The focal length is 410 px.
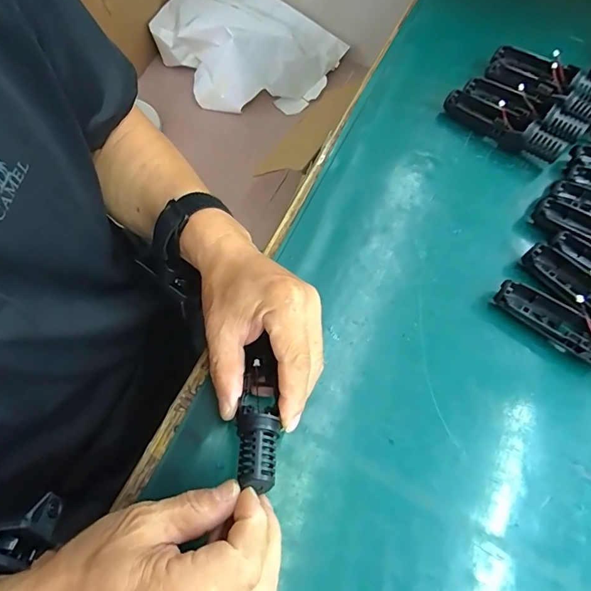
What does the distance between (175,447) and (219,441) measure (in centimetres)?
3.3

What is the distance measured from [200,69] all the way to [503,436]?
1.539 metres

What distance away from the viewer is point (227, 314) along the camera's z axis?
281 millimetres

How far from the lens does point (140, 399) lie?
16.00 inches

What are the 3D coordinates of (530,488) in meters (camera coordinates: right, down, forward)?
(0.165, 0.137, 0.317)

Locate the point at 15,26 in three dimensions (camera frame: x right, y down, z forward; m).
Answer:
(-0.149, -0.143, 0.203)

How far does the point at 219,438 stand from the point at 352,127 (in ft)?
1.119

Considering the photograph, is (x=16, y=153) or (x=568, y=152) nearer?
(x=16, y=153)

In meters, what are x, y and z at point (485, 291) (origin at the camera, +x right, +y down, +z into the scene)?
(0.165, -0.005, 0.383)

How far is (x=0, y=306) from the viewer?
0.220 m

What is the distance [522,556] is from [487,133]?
37.9cm

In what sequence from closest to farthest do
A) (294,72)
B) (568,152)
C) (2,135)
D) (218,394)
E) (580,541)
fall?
(2,135) < (218,394) < (580,541) < (568,152) < (294,72)

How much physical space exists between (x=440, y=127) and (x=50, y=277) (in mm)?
413

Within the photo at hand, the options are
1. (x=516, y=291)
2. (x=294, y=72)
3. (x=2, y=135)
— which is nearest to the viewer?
(x=2, y=135)

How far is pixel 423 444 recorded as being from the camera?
1.056 ft

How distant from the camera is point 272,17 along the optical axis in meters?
1.437

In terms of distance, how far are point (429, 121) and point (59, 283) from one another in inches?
15.98

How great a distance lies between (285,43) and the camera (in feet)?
4.643

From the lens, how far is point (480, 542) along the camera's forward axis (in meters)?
0.298

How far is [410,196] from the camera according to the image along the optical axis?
1.358 feet

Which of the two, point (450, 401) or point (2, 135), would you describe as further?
point (450, 401)

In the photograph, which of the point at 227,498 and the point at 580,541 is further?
the point at 580,541

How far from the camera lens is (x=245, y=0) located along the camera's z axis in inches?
56.48
